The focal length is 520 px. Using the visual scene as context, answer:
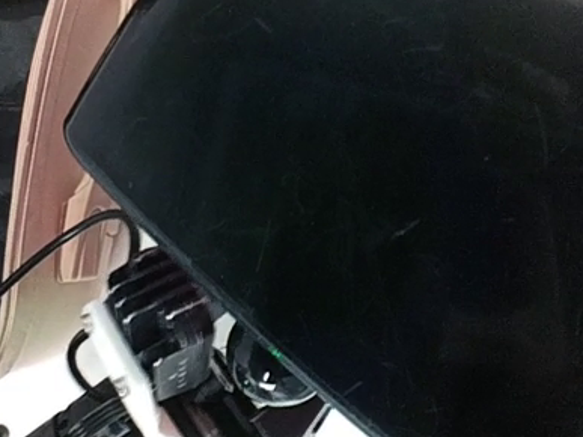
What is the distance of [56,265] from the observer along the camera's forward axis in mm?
259

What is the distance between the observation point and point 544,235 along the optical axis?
0.088 metres

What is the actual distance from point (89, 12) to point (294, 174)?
0.637 feet

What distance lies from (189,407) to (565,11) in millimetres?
142

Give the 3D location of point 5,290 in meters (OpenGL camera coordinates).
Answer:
(-0.142, -0.035, -0.229)

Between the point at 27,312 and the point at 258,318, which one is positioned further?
the point at 27,312

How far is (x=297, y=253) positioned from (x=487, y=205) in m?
0.039

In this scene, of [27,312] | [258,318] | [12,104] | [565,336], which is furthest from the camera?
[12,104]

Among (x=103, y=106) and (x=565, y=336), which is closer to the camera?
(x=565, y=336)

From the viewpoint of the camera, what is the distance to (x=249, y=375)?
0.135 meters

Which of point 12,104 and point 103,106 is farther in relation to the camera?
point 12,104

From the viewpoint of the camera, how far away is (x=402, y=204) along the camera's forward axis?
9.7cm

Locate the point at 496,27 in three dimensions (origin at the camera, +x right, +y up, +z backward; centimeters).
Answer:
(4.0, 3.7, -9.1)

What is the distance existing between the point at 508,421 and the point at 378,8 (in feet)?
0.284

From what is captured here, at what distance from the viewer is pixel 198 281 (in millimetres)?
114

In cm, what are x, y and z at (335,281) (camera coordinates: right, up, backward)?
(0.9, -1.2, -10.2)

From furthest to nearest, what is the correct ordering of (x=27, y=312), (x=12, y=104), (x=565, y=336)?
(x=12, y=104) → (x=27, y=312) → (x=565, y=336)

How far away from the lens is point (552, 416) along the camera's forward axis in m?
0.087

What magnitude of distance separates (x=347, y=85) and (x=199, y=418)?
0.106 m

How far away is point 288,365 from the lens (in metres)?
0.107

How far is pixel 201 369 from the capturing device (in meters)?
0.145

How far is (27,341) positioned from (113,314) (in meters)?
0.154

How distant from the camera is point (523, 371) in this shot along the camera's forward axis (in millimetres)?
89
